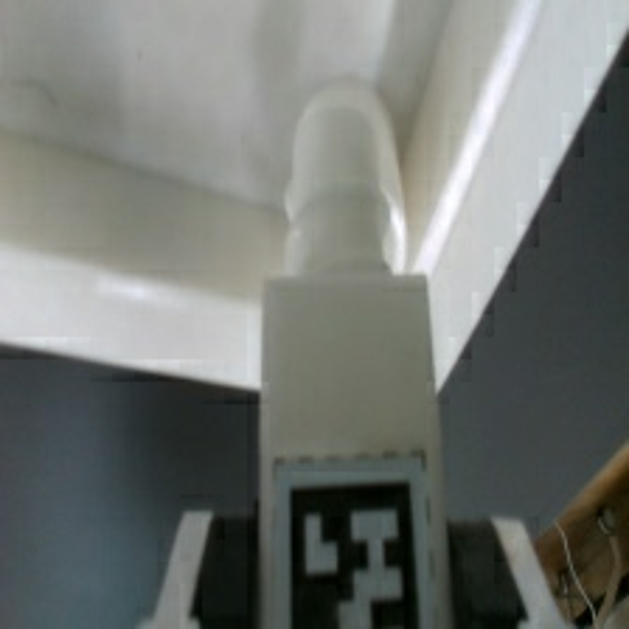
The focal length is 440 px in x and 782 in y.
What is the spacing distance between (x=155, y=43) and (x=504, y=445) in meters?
0.207

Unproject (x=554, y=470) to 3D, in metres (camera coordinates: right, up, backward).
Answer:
(0.137, -0.053, -0.260)

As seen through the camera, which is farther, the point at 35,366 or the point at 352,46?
the point at 35,366

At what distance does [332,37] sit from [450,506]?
202mm

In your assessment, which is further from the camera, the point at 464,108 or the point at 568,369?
the point at 568,369

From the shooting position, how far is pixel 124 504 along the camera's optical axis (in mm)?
253

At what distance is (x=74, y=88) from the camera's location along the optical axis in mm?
128

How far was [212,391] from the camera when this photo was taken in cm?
20.6

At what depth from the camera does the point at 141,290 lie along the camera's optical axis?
13.0cm

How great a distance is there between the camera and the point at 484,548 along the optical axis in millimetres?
78

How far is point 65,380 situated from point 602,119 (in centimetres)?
21.8

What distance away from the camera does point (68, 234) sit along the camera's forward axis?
0.126 m

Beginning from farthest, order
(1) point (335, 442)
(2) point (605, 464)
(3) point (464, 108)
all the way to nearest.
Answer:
1. (2) point (605, 464)
2. (3) point (464, 108)
3. (1) point (335, 442)

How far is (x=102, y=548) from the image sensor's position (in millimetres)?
279

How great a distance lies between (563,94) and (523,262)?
3.09 inches

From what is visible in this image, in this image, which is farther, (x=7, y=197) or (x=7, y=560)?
(x=7, y=560)

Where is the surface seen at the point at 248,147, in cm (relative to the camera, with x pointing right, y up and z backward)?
(-2.2, 2.9, -14.0)

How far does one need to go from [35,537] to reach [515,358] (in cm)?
27.6

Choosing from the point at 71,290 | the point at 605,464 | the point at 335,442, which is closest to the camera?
the point at 335,442

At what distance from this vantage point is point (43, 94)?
0.129m

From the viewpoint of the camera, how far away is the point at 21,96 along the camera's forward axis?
12.9 centimetres

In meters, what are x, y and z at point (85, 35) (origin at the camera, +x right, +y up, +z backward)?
(-0.064, 0.042, -0.121)

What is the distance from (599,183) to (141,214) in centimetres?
15.7
